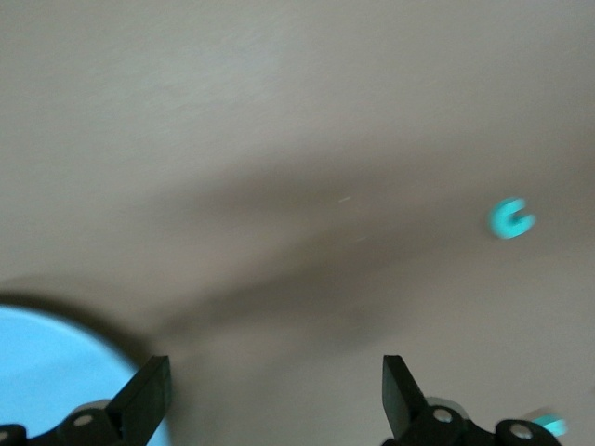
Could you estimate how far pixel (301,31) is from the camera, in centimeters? It's 20.0 centimeters away.
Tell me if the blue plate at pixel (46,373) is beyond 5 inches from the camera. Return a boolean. true
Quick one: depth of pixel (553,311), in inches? 10.6 inches from the camera.
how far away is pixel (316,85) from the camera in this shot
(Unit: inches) Looks like 8.2 inches.
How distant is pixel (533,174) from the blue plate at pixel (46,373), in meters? That's roughly 0.341 meters.
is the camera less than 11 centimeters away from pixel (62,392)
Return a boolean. false
